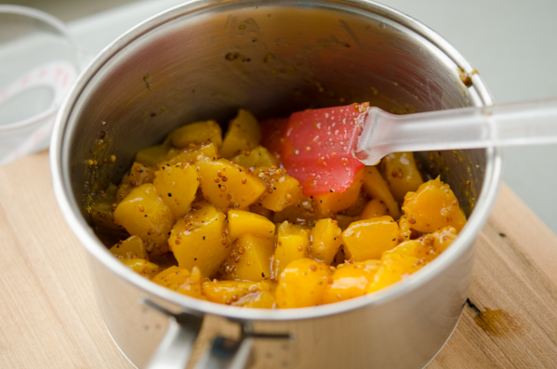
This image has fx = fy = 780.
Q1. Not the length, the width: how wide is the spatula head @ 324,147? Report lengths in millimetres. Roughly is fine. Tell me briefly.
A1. Probably around 42 millimeters.

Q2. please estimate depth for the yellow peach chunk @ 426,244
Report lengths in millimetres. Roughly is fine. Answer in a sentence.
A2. The camera is 303 millimeters from the yellow peach chunk @ 426,244.

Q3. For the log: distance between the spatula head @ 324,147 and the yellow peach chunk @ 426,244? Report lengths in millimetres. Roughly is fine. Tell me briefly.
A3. Roughly 72 millimeters in a straight line.

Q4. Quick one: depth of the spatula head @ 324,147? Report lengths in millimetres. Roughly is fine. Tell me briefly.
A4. 349 millimeters or so.

